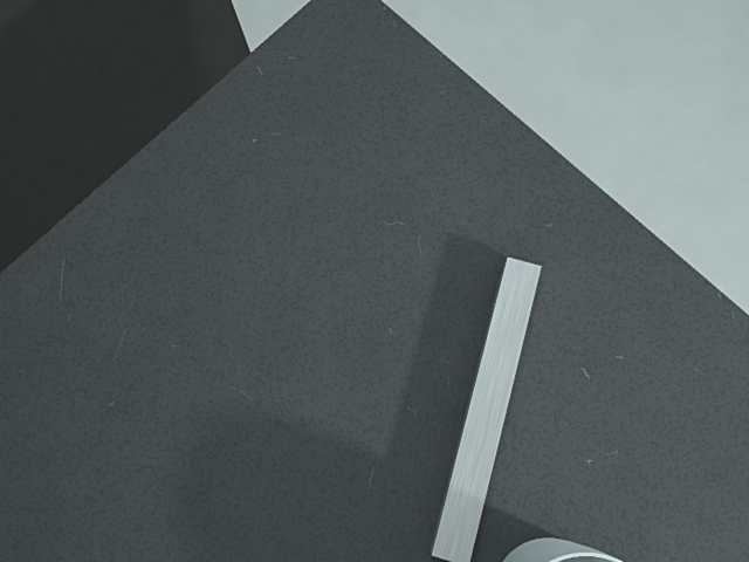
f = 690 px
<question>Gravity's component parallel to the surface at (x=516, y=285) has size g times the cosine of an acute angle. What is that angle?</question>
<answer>90 deg</answer>
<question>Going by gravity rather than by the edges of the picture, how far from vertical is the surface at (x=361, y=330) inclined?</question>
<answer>90 deg</answer>
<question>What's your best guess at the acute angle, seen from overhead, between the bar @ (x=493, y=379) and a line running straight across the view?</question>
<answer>74 deg</answer>
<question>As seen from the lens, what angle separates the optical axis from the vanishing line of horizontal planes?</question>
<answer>76 deg</answer>
